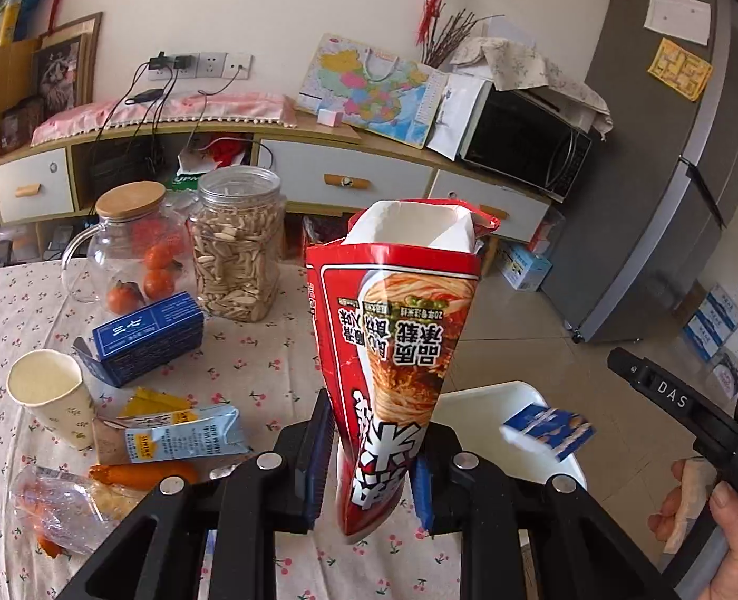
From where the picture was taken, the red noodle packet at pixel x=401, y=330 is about 6 centimetres away.
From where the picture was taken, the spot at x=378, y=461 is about 7 centimetres away.
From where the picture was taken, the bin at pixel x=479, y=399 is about 43 centimetres away.
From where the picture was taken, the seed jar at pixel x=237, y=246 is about 29 centimetres away.
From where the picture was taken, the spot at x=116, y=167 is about 63 centimetres away.
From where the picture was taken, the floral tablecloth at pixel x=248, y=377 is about 30 centimetres away.
